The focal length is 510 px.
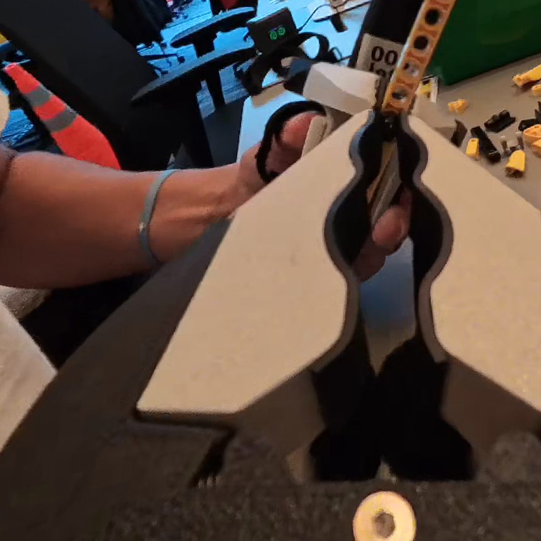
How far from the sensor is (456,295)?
0.077m

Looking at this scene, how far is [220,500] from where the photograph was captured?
0.195 feet

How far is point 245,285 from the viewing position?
8.7 cm

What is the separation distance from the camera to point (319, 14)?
96.5cm

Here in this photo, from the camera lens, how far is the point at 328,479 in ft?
0.712

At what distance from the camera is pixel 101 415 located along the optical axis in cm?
7.5

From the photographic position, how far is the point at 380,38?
27.0 cm

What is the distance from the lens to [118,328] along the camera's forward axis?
85 millimetres

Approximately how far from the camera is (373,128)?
0.121 metres
